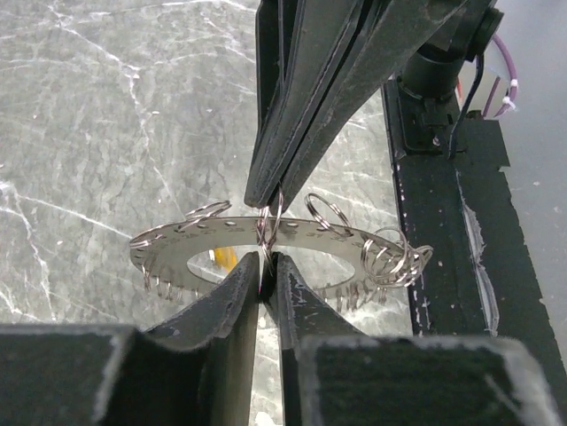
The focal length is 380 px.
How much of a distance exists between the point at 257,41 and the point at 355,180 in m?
0.29

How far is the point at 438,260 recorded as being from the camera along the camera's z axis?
1.199ft

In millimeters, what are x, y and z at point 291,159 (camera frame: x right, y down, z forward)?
(3, -17, 120)

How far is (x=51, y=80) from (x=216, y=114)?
0.779 feet

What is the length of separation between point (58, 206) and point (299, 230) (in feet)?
1.19

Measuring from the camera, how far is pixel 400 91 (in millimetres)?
455

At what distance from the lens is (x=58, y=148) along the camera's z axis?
45.0 cm

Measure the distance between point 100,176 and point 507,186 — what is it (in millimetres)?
442

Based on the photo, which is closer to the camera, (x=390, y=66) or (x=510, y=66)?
(x=390, y=66)

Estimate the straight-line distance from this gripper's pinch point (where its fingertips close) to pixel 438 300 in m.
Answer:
0.26

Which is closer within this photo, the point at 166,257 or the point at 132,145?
the point at 166,257

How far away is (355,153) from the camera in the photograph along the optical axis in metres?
0.43

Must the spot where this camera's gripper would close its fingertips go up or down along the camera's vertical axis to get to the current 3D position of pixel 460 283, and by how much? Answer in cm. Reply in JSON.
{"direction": "down", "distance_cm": 4.7}

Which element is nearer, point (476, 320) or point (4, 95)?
point (476, 320)

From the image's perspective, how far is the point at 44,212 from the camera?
40.9 cm

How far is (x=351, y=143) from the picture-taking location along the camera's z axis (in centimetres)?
43.8

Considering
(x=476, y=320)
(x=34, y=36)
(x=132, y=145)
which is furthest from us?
(x=34, y=36)

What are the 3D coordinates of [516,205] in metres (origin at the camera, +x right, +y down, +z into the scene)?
(0.239, -0.008, 0.389)

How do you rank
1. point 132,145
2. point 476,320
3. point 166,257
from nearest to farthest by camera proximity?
point 166,257 < point 476,320 < point 132,145

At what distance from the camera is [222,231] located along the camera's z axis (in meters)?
0.15

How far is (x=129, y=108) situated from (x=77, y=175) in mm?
107

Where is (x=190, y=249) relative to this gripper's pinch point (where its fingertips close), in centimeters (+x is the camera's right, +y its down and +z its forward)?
(-3.4, -0.3, 1.6)

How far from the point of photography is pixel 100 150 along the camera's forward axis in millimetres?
446

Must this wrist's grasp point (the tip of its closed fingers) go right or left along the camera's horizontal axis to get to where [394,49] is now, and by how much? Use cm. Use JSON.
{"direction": "right", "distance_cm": 3.5}

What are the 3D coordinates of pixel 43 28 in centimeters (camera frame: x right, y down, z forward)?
(-35.3, -27.1, 55.9)

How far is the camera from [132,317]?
1.151 feet

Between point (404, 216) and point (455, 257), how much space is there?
0.204ft
